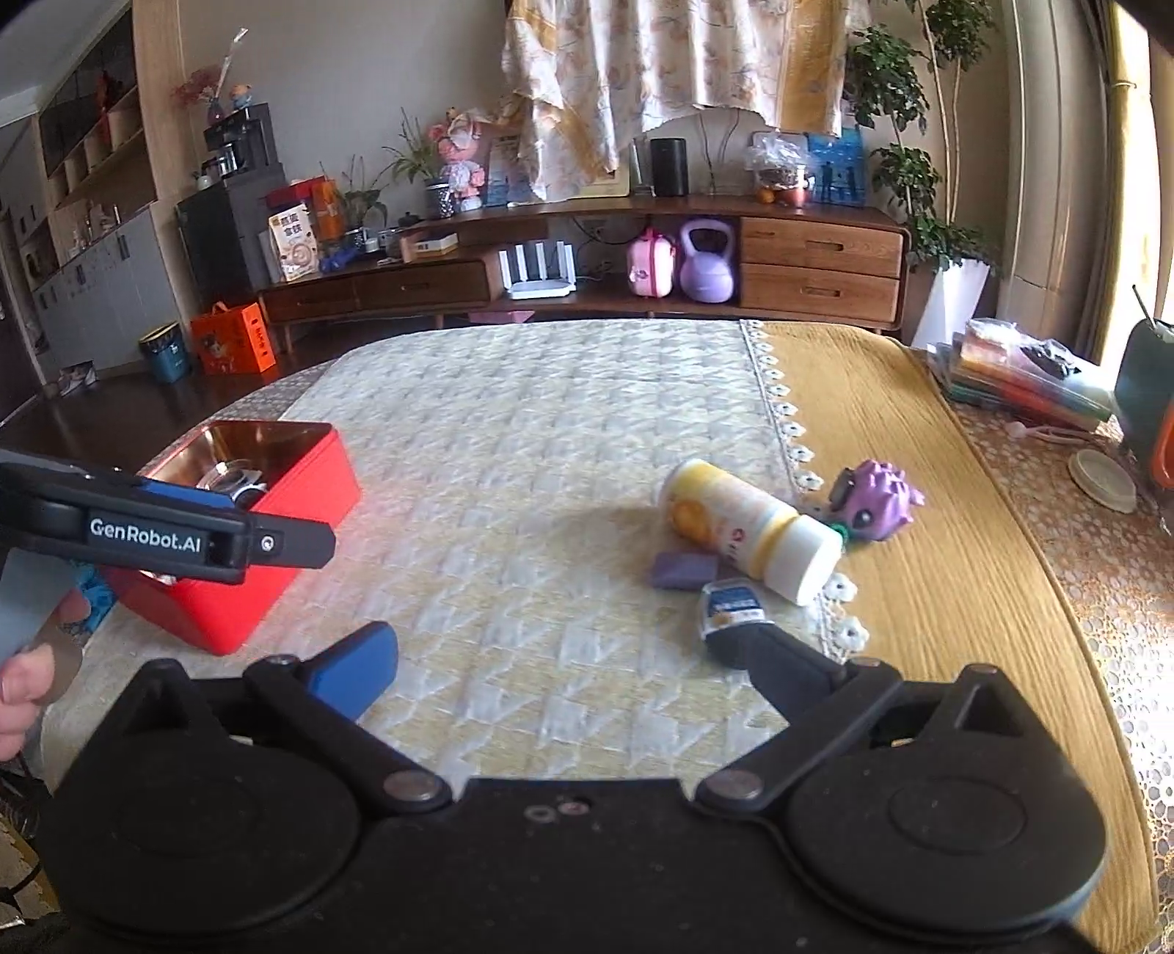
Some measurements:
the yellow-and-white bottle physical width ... 4.3 cm
